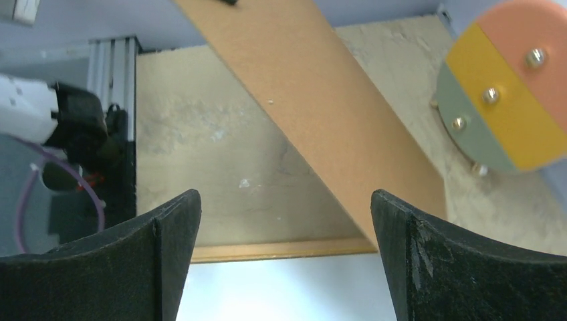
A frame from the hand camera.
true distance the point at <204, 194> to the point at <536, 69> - 0.49 m
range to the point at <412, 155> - 0.45 m
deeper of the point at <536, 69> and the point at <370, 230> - The point at <536, 69>
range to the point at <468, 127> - 0.48 m
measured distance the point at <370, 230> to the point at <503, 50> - 0.33 m
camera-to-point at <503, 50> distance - 0.39 m
